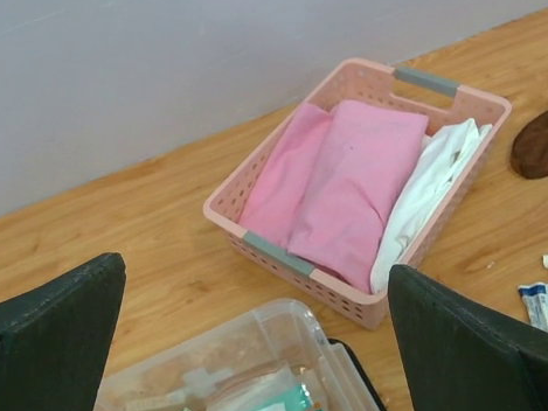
### What depth does the camera see the spot at x=198, y=200 at?
[A] 0.60 metres
[B] 0.42 metres
A

### the depth at the spot at x=51, y=84?
[A] 1.07 metres
[B] 0.54 metres
[C] 0.76 metres
B

### Let me know whether the spot at x=320, y=402 is farther from the camera than 0.2 metres.
[A] Yes
[B] No
A

### Check: the spot at x=285, y=283 nearer than 0.7 metres to camera?
[A] Yes
[B] No
A

### how far away is the spot at x=164, y=133 from the camera in this shot
[A] 1.42 metres
[B] 0.64 metres
B

### For this image, determine the depth of the spot at x=355, y=376.
[A] 1.17 metres
[B] 0.31 metres
[C] 0.60 metres
[D] 0.16 metres
B

### Tell me the distance between the camera and the spot at x=504, y=325.
[A] 0.38 metres
[B] 0.05 metres
[C] 0.19 metres
[D] 0.09 metres
D

